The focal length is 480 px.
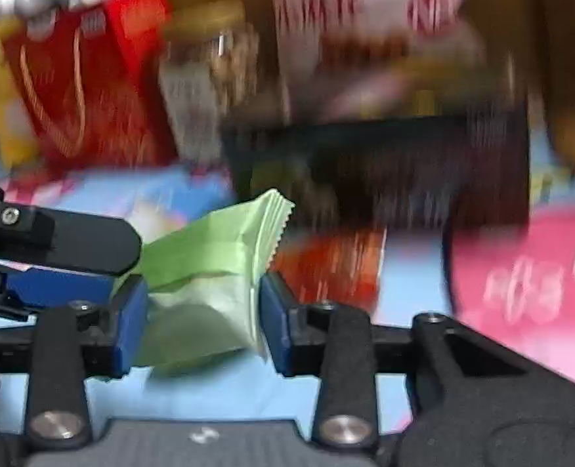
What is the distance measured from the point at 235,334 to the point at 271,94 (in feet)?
0.920

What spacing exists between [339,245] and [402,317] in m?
0.067

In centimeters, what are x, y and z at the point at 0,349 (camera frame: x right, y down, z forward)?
(-5.1, 2.3, 7.7)

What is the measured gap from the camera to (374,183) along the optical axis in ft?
0.954

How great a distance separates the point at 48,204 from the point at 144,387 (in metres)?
0.331

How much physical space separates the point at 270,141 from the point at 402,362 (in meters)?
0.228

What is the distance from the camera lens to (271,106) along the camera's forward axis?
0.333 m

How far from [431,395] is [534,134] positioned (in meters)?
0.392

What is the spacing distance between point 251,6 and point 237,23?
79 mm

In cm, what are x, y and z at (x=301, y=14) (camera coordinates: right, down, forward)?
(1.7, -19.3, 40.5)

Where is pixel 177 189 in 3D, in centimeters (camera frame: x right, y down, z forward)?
(-10.2, -4.0, 44.5)

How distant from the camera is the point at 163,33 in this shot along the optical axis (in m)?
0.422

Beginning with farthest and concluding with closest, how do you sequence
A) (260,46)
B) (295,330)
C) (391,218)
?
(260,46)
(391,218)
(295,330)

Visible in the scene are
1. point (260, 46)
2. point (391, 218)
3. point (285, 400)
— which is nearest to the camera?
point (285, 400)

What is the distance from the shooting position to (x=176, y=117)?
1.502 feet

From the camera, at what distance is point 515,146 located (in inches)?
9.76

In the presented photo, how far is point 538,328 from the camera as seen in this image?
20.6 cm

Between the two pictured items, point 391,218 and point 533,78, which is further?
point 533,78

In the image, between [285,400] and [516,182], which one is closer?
[285,400]

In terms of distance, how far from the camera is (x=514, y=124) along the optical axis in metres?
0.242

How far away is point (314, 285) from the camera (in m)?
0.264

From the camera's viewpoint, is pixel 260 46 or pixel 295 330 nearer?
pixel 295 330

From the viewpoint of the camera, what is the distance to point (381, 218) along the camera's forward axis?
301 mm
